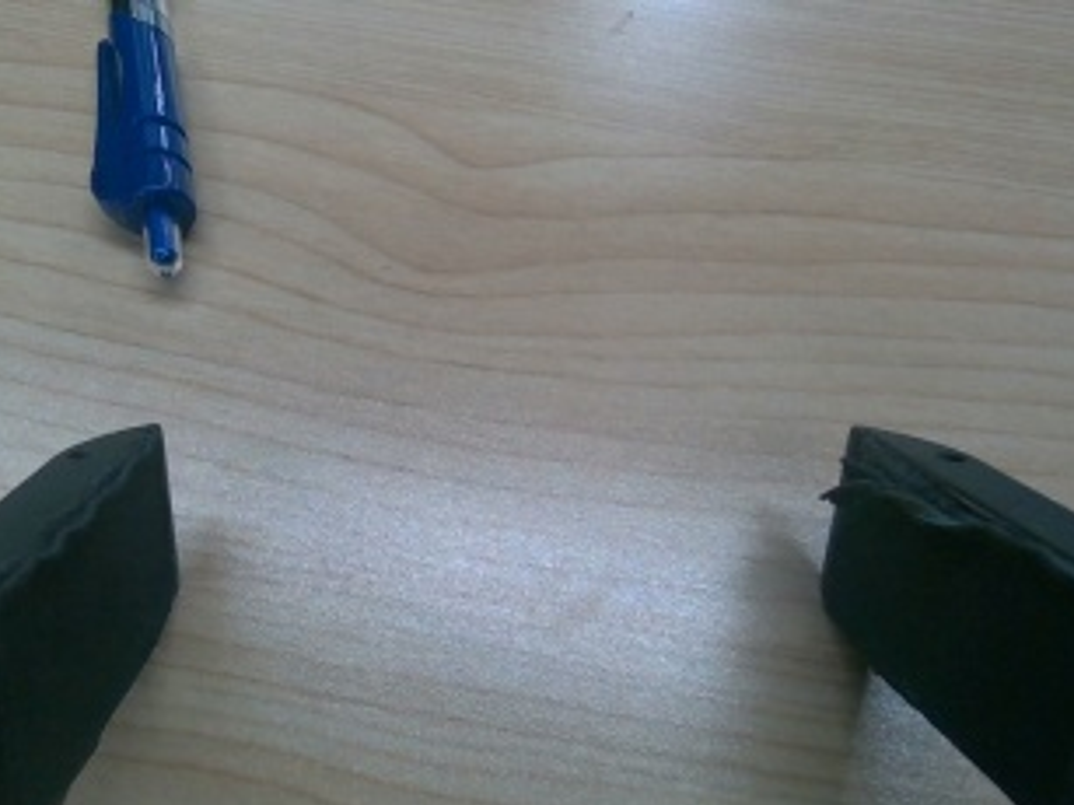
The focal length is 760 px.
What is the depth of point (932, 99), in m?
0.143
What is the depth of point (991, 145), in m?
0.138
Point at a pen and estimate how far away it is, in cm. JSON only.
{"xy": [145, 131], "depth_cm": 12.6}
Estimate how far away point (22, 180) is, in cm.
13.5
